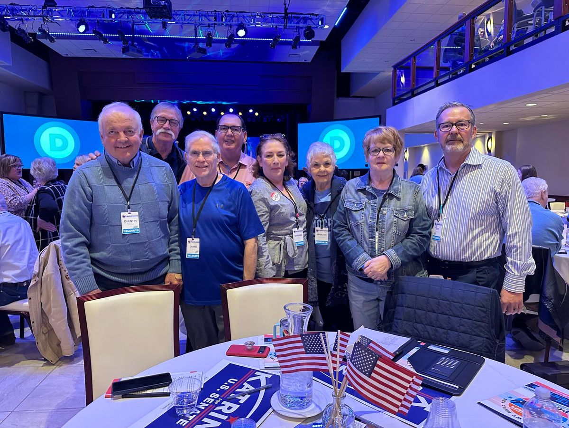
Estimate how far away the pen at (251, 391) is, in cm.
121.3
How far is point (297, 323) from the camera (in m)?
1.126
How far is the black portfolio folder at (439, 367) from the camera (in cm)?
134.3
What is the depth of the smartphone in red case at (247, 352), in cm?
149.5
